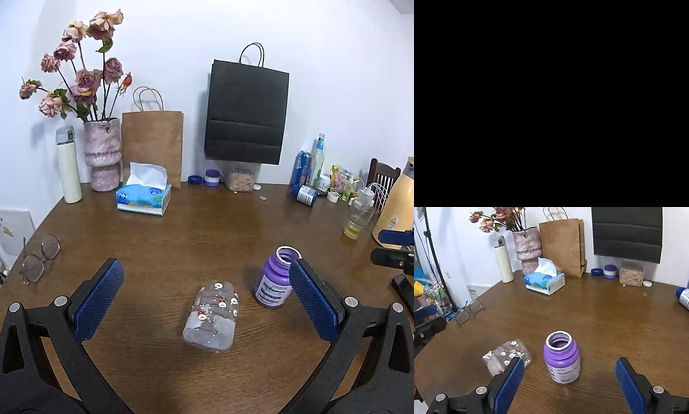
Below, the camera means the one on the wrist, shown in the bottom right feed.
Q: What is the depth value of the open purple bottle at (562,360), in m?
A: 0.246 meters
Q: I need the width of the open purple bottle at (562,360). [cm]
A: 6.0 centimeters
